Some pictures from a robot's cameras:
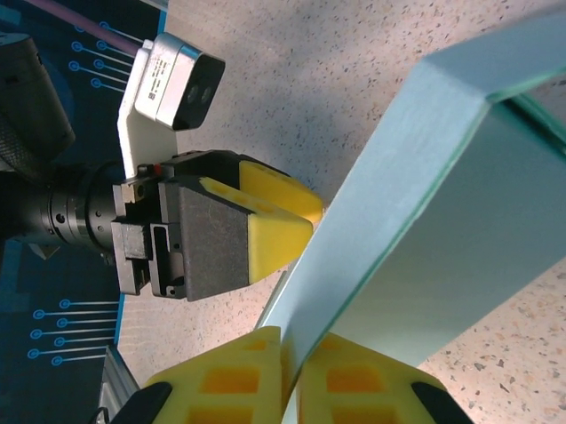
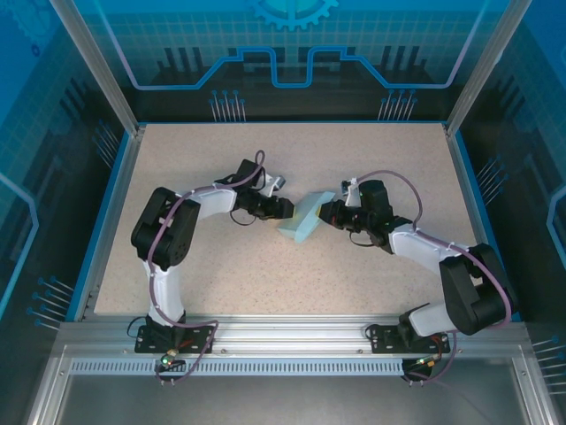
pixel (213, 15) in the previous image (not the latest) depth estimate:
18.5in
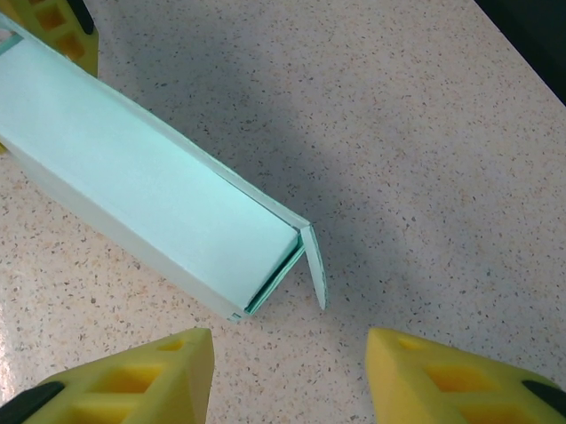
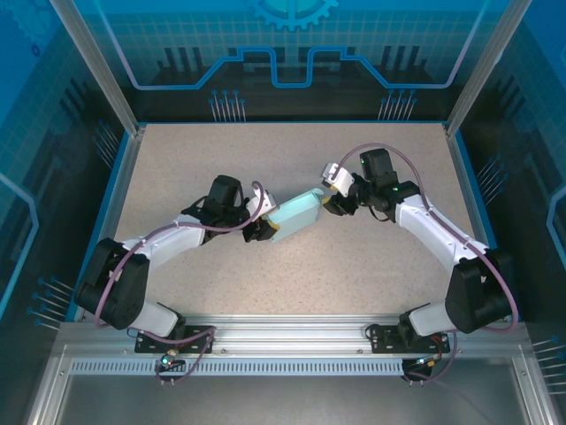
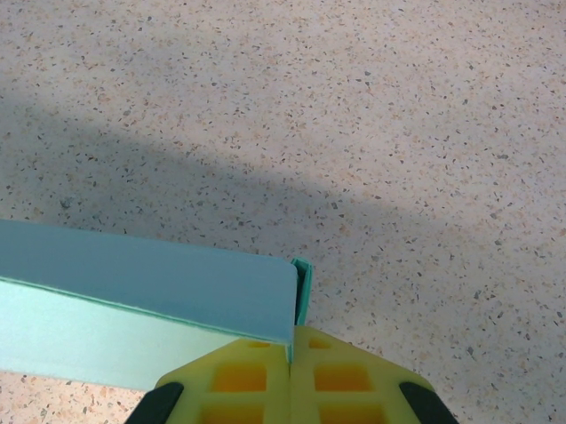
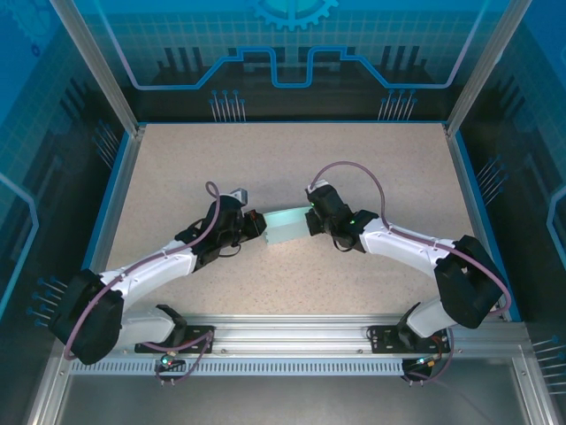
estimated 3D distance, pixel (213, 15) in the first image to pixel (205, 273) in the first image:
16.8in
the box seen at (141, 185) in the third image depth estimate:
5.3in
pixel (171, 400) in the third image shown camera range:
2.5in
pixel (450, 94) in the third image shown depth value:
14.6in
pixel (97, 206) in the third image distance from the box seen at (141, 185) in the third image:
0.8in
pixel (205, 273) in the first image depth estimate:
6.6in
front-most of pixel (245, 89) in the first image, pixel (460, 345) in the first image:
pixel (460, 345) in the first image
